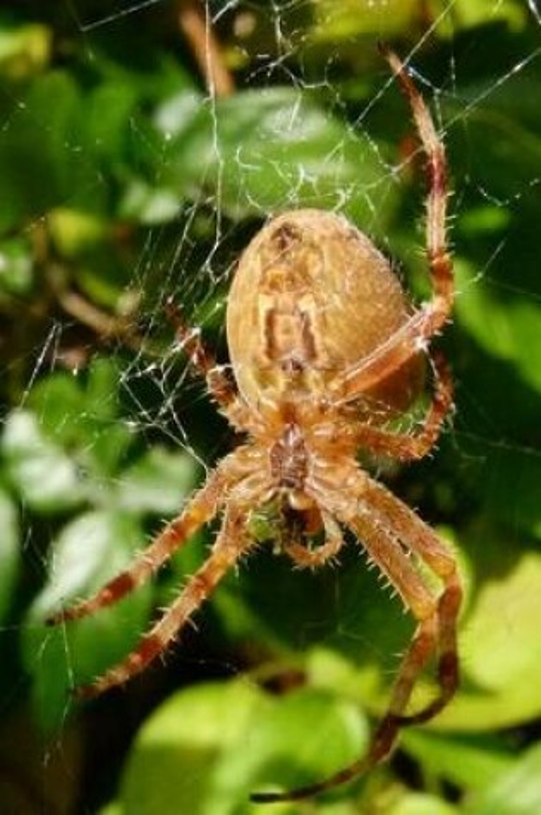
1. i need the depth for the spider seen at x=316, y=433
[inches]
4.7 in
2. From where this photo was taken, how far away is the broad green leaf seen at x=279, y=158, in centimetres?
12.9 cm
